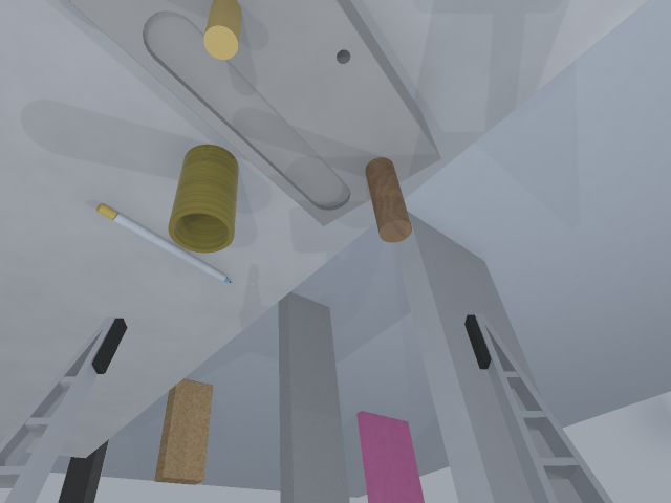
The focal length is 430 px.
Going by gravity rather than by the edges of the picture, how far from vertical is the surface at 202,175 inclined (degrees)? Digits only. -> 1
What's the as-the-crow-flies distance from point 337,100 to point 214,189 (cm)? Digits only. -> 9.8
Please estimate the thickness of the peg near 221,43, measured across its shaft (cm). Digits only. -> 1.3
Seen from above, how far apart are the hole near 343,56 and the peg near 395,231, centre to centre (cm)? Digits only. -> 7.4
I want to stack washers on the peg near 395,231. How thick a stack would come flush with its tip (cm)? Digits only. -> 5.3
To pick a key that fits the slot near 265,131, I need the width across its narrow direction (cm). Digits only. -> 2.7
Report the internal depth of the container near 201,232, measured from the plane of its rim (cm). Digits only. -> 6.3
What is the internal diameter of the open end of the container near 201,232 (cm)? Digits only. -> 3.4
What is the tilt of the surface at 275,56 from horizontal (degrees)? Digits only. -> 0
